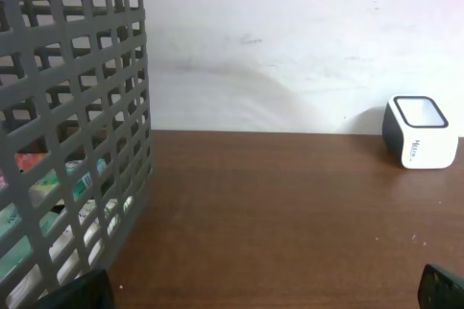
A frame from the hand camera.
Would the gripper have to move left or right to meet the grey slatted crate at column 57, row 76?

In the photo, the grey slatted crate is found to the left of the gripper.

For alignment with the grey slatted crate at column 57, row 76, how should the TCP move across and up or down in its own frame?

In gripper coordinates, pointing the fingers straight at the grey slatted crate at column 57, row 76 calls for a shift of 13.5 cm left and 4.1 cm up.

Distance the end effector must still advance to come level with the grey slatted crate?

The forward offset of the grey slatted crate from the gripper's fingertips along the approach axis is 13.4 cm.

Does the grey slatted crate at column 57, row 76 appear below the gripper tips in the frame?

No.

